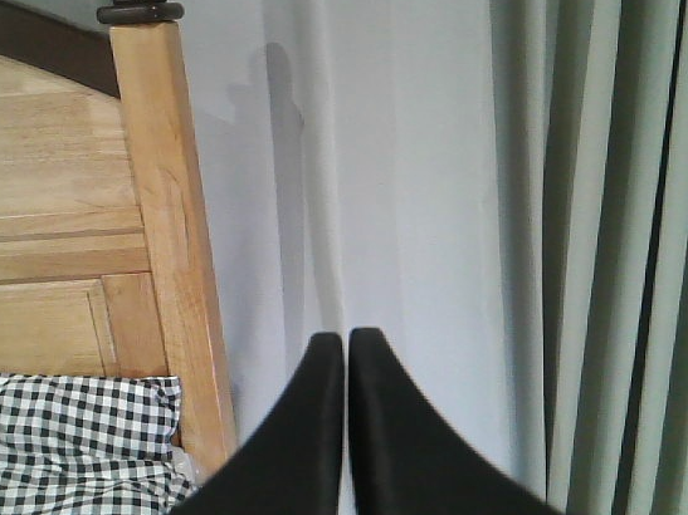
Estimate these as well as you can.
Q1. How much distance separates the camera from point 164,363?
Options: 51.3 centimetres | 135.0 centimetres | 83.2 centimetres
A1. 83.2 centimetres

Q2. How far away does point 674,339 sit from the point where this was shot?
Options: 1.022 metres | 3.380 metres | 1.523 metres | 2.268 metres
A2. 1.022 metres

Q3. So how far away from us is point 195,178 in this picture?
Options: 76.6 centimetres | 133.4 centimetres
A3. 76.6 centimetres

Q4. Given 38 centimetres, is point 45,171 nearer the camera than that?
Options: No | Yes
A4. No

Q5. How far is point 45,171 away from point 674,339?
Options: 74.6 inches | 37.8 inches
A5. 37.8 inches

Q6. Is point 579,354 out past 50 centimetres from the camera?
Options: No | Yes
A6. Yes

